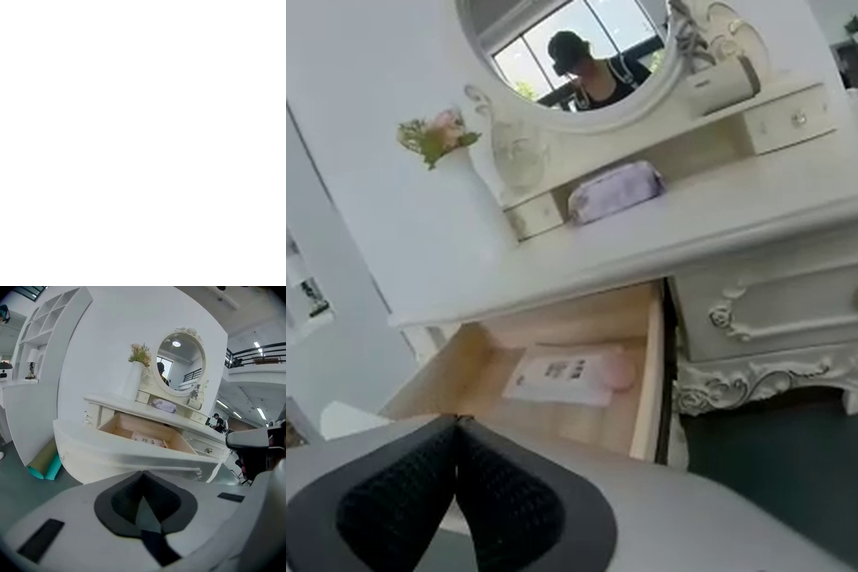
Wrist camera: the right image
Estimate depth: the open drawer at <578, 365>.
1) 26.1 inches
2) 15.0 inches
2
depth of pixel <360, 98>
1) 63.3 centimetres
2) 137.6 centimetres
1
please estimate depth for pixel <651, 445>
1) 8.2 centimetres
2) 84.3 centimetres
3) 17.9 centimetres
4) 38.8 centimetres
3
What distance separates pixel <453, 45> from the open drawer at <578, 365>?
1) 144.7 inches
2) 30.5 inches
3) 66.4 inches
2
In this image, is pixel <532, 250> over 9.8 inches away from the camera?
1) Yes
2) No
1
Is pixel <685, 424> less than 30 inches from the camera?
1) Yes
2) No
1
